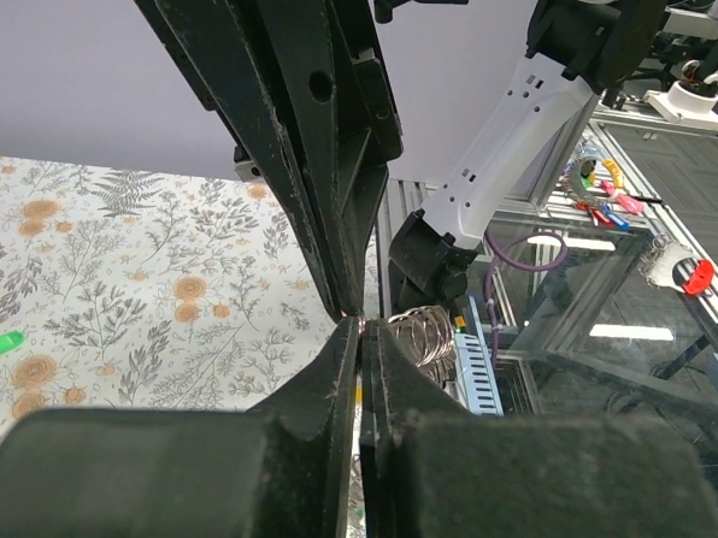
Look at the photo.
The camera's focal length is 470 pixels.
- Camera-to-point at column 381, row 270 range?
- About 66.7 centimeters
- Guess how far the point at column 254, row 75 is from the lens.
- About 15.0 centimeters
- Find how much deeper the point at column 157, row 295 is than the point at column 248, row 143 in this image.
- About 42.0 centimeters
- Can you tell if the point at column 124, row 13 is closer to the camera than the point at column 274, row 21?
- No
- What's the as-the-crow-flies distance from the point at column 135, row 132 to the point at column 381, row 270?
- About 46.2 centimeters
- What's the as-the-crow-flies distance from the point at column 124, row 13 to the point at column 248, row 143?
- About 63.9 centimeters
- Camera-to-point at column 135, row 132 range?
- About 76.2 centimeters
